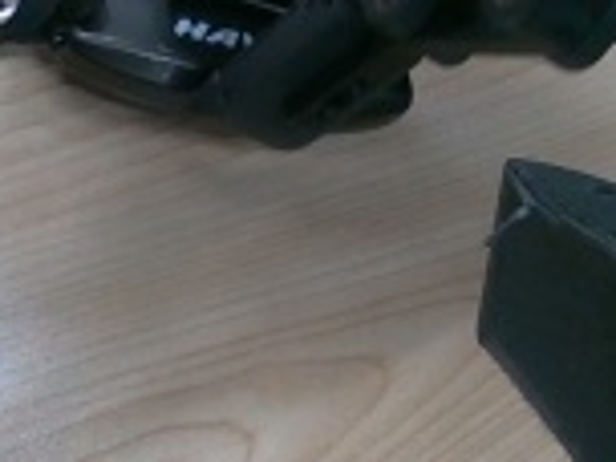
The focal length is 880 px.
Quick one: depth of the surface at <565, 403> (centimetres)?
9.9 centimetres, roughly.
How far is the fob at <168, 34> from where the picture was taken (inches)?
It's 7.2 inches away.
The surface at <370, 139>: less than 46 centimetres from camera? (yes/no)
yes
